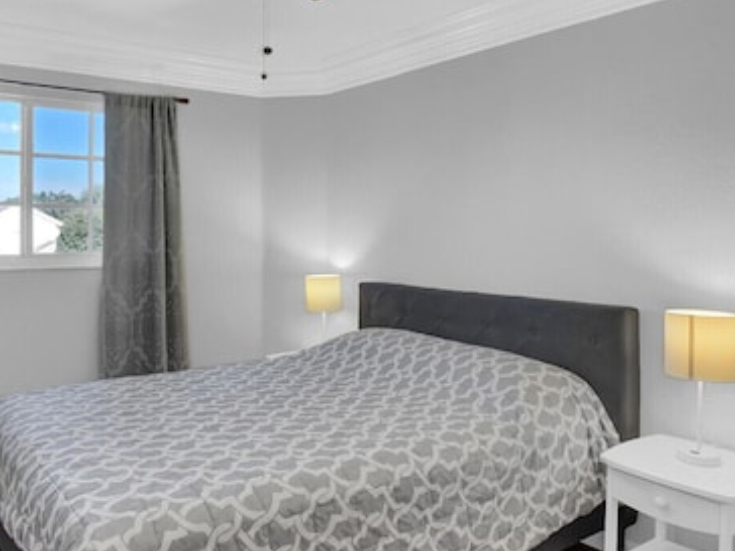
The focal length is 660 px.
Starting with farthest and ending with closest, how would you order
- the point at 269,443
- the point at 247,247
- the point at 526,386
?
1. the point at 247,247
2. the point at 526,386
3. the point at 269,443

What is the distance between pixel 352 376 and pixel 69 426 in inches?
54.3

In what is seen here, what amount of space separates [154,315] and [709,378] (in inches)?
117

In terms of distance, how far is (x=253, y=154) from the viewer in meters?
4.51

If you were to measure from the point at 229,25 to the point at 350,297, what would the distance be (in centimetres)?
185

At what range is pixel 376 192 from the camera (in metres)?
4.14

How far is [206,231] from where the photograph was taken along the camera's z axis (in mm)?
4324

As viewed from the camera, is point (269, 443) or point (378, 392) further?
point (378, 392)

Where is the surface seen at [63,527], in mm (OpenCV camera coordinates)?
(-791, 655, 1663)

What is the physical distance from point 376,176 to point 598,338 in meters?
1.75

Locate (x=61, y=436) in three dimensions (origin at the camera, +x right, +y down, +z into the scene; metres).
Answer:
(-1.07, 0.56, 2.21)

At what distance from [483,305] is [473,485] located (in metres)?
1.23

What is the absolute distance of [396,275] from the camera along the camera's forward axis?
13.2ft

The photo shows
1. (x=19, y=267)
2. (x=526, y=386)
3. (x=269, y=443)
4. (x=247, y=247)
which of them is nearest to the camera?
(x=269, y=443)

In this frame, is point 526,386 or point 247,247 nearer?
point 526,386

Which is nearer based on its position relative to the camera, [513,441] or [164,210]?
[513,441]

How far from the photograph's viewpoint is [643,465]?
2515 millimetres

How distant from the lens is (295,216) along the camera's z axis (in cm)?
451

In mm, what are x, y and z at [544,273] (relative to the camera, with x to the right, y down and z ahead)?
(841, -15, 3295)

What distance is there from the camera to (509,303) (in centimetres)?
331

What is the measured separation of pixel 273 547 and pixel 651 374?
1.86 m

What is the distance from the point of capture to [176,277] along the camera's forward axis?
161 inches

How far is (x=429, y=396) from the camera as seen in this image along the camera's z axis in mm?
2902
